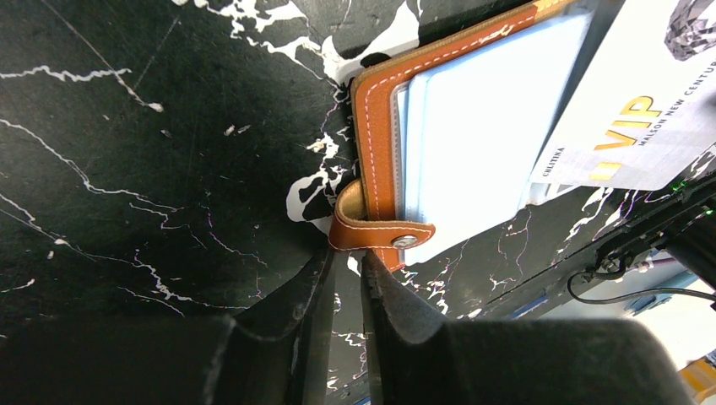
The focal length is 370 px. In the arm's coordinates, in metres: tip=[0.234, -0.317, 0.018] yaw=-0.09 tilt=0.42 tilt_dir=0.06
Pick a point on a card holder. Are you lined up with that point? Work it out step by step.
Card holder: pixel (366, 228)
Going straight down, the gripper lands at: (343, 245)
Offset right in the image ≈ 0.002 m
Offset up in the image ≈ 0.026 m
Image right, in the arm's axes = (cos(yaw), sin(yaw)) = (cos(-0.09), sin(-0.09)) = (0.996, -0.090)
Image up, in the arm's axes = (-sin(yaw), cos(yaw)) = (0.090, 0.996)
Move = offset right × image right + offset up × image up = 0.002 × (0.996, -0.090) + 0.026 × (0.090, 0.996) = (0.004, 0.026) m
Goal = tip + move = (0.234, -0.317) + (0.004, 0.026) = (0.238, -0.291) m
Length of the move = √(0.004² + 0.026²) = 0.026 m
Lined up (within 0.02 m)? 0.026 ≥ 0.02, so no
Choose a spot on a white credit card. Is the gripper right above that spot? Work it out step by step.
White credit card: pixel (635, 126)
Going straight down, the gripper lands at: (343, 245)
Offset right in the image ≈ 0.101 m
Offset up in the image ≈ 0.047 m
Image right, in the arm's axes = (cos(yaw), sin(yaw)) = (cos(-0.09), sin(-0.09)) = (0.996, -0.090)
Image up, in the arm's axes = (-sin(yaw), cos(yaw)) = (0.090, 0.996)
Move = offset right × image right + offset up × image up = 0.101 × (0.996, -0.090) + 0.047 × (0.090, 0.996) = (0.105, 0.038) m
Goal = tip + move = (0.234, -0.317) + (0.105, 0.038) = (0.339, -0.279) m
Length of the move = √(0.105² + 0.038²) = 0.112 m
Lined up (within 0.02 m)? 0.112 ≥ 0.02, so no
